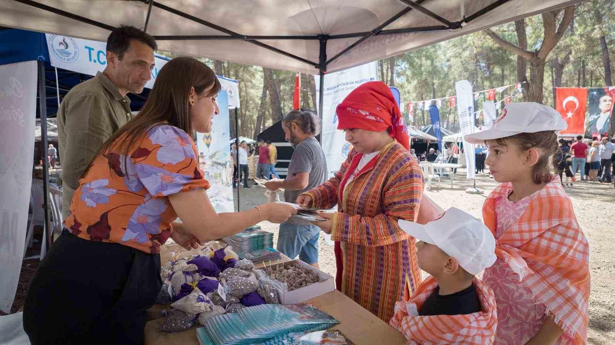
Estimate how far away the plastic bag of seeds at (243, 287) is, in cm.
152.7
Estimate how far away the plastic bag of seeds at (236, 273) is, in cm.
166.5
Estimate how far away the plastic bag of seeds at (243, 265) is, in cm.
178.5
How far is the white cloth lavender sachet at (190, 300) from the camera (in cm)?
138.1
